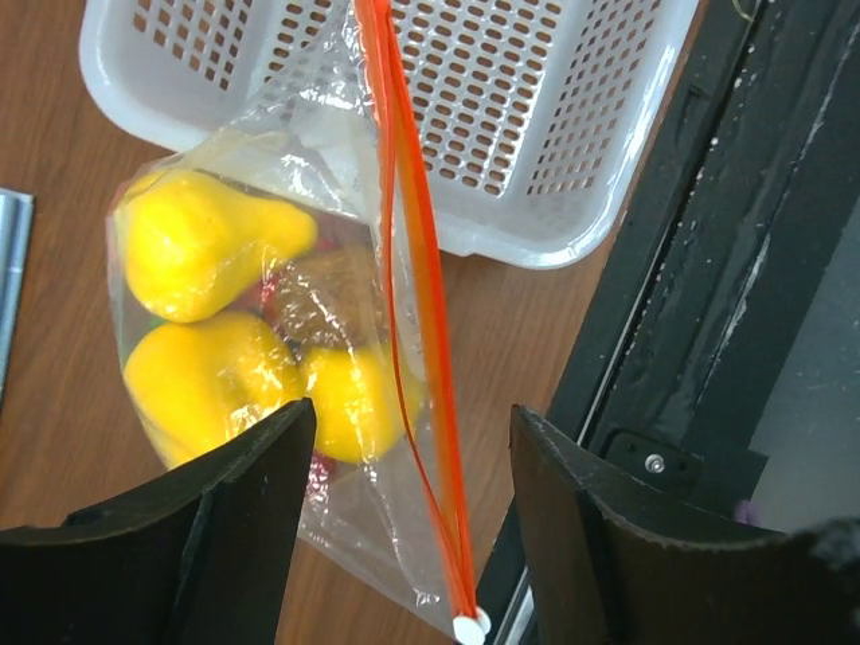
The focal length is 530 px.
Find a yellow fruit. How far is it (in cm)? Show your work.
Position in the image: (204, 379)
Endpoints: (140, 410), (280, 340)
Span in the image = √((280 - 140)² + (410 - 340)²) = 157 px
True span ≈ 6.8 cm
Distance = focal length × true span / span in the image = 530 × 6.8 / 157 = 23.0 cm
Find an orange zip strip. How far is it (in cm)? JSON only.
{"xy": [378, 34], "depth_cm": 16.5}
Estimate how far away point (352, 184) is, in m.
0.245
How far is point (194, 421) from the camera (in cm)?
22.9
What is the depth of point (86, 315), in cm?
35.2
